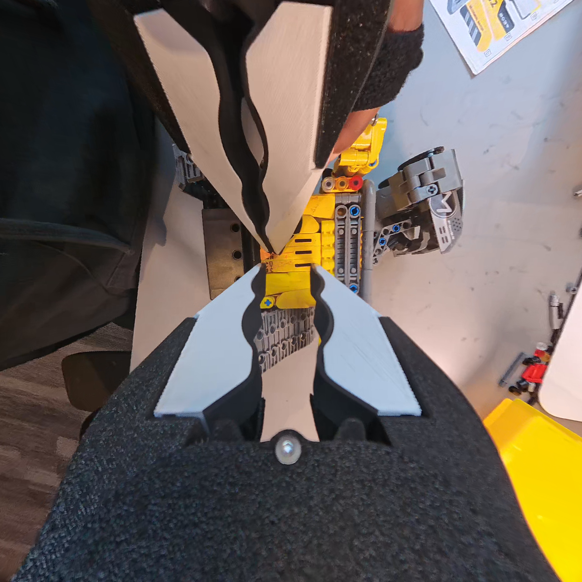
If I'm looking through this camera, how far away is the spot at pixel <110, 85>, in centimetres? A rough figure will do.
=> About 19 centimetres.
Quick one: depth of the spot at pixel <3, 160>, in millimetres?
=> Estimated at 151 millimetres.
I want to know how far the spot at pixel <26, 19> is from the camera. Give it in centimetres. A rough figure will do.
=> Close to 15 centimetres.
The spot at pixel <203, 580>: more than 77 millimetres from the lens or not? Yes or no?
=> no
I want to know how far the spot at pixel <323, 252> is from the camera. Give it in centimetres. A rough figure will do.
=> Estimated at 15 centimetres.
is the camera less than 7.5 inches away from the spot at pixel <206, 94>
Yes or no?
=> yes
